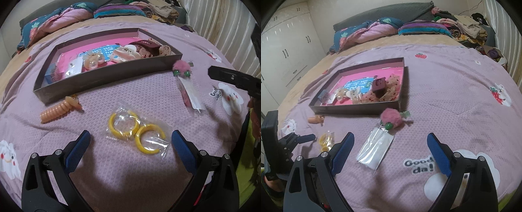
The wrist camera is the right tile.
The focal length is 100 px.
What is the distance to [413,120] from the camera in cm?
18.9

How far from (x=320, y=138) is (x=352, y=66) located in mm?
316

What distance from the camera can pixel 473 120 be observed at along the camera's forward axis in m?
0.151

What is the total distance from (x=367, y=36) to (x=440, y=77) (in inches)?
47.14

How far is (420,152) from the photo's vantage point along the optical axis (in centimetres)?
14.4

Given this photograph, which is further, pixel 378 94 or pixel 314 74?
pixel 314 74

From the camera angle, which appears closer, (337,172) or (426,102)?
(337,172)

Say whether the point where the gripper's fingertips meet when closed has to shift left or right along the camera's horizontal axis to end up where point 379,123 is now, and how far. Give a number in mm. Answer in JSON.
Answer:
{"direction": "left", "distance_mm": 24}

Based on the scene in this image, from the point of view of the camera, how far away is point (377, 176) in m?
0.130

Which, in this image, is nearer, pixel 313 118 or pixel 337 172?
pixel 337 172

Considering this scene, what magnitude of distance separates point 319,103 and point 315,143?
0.545 ft

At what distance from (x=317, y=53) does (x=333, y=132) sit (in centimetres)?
292.7

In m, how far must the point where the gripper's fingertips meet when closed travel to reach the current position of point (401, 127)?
0.058

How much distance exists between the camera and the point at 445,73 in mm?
270

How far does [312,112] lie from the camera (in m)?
0.288

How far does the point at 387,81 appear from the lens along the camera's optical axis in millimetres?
238

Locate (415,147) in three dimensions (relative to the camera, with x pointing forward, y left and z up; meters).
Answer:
(0.153, -0.041, -0.066)

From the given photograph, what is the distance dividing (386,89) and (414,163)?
164mm

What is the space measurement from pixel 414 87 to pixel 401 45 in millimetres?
472

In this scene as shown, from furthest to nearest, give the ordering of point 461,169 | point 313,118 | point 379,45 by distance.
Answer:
point 379,45 > point 313,118 > point 461,169

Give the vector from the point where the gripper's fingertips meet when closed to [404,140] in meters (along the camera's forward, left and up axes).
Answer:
(0.036, -0.023, -0.021)

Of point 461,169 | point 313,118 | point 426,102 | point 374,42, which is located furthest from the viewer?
point 374,42

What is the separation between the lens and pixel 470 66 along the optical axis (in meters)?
0.272

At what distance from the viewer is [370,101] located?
0.741 feet

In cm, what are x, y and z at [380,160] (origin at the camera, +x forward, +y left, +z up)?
(14.8, 1.6, -8.8)

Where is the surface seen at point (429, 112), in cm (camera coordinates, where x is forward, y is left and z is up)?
(19.2, -7.8, -1.1)

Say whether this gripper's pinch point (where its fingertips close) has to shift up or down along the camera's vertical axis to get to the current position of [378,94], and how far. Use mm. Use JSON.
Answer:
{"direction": "up", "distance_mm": 65}
